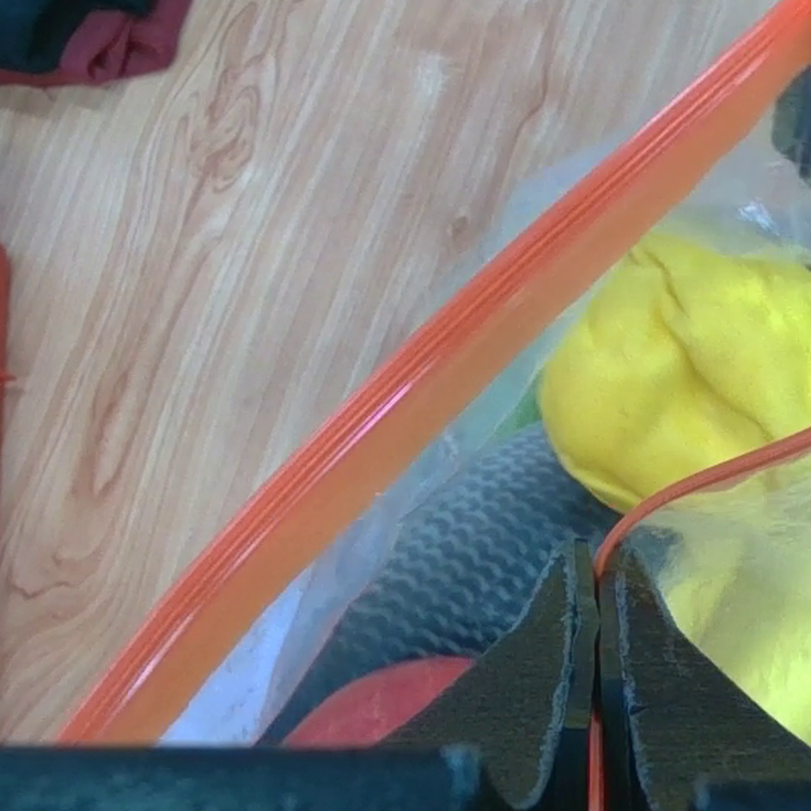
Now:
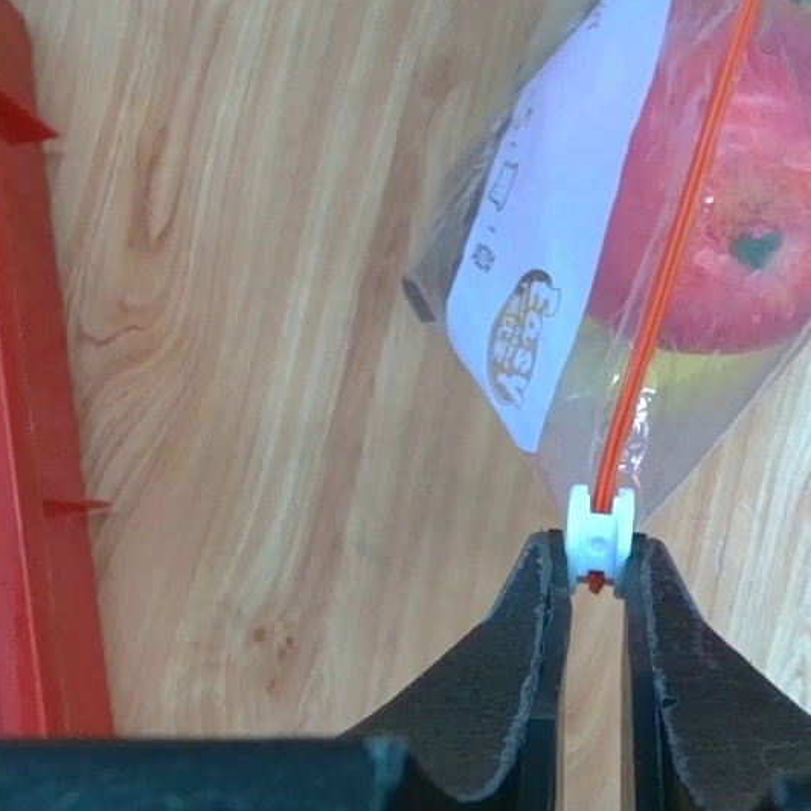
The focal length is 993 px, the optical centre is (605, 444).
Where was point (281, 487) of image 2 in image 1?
hidden
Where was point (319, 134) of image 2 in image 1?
[279, 397]
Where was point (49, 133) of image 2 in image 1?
out of view
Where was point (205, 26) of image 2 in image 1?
[181, 271]
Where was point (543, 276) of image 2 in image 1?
out of view
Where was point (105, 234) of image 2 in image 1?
[51, 479]
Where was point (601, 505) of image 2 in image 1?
moved
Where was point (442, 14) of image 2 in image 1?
[423, 280]
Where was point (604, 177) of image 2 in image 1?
hidden
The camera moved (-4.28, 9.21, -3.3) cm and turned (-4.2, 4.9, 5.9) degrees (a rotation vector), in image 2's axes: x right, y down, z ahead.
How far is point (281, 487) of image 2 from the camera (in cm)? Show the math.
Match in image 1: hidden, so can't triangulate
Depth ~ 37.4 cm
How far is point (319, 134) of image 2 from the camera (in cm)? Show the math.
Match in image 1: (279, 397)
Lens distortion: small
Without the rotation = (279, 397) rotated by (4.2, -4.9, -5.9) degrees = (173, 361)
Shift in y = 361 - 134 = 227 px
Pixels from centre = 361 - 444 = -83 px
Depth = (focal length * move down - pixels from centre * move ahead) / shift = (993 * 9.21 - (-83) * (-3.3)) / 227 = (9145.53 - 273.9) / 227 = 8871.63 / 227 = 39.1 cm
